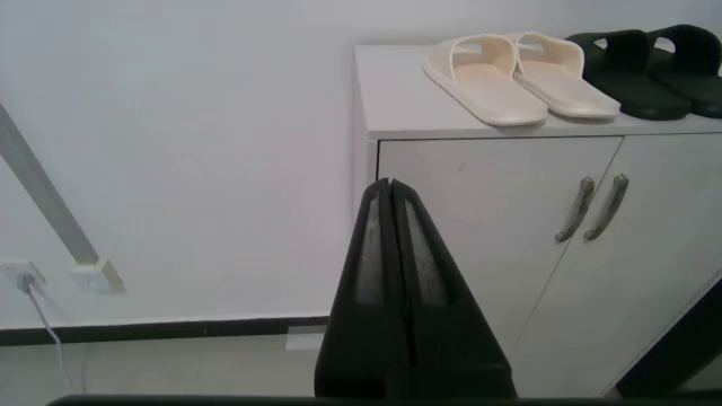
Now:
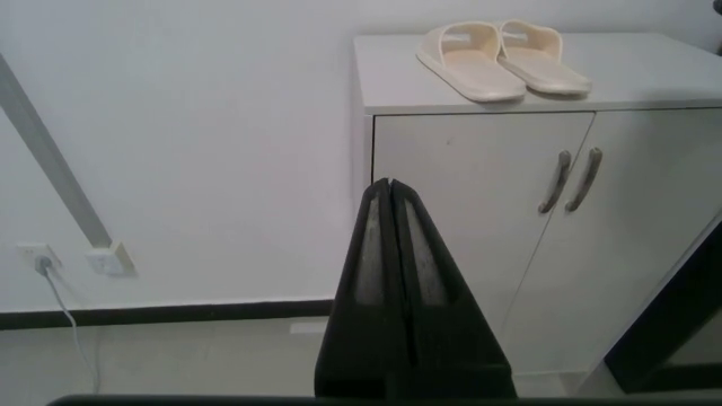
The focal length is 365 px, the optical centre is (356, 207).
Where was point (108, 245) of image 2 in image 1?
[95, 261]
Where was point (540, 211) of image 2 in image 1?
[558, 239]
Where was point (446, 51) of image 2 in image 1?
[456, 65]
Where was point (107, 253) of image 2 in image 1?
[94, 269]
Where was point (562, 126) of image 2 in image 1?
[586, 152]
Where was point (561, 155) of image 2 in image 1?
[583, 181]
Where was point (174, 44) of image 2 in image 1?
[161, 53]
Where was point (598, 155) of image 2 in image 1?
[624, 182]
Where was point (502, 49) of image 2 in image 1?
[518, 64]
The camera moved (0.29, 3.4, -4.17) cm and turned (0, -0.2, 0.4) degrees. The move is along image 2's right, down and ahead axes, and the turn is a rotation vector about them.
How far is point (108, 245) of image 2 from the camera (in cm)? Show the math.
In image 1: (95, 261)
Lens distortion: small
Without the rotation = (95, 261) rotated by (0, 0.2, -0.4) degrees = (97, 263)
Disparity in y = 263 - 245 = 18 px
Pixels from centre = 263 - 207 = 56 px
Depth = (focal length × move down - pixels from centre × move ahead) / disparity = (365 × 3.4 - 56 × (-4.17)) / 18 = (1241 - (-233.52)) / 18 = 1474.52 / 18 = 81.9 cm
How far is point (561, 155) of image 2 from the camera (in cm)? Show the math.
In image 1: (583, 181)
Lens distortion: small
Without the rotation = (583, 181) rotated by (0, 0.2, -0.4) degrees = (585, 179)
Disparity in x = 585 - 561 = 24 px
Pixels from centre = 585 - 356 = 229 px
Depth = (focal length × move right - pixels from centre × move ahead) / disparity = (365 × 0.29 - 229 × (-4.17)) / 24 = (105.85 - (-954.93)) / 24 = 1060.78 / 24 = 44.2 cm
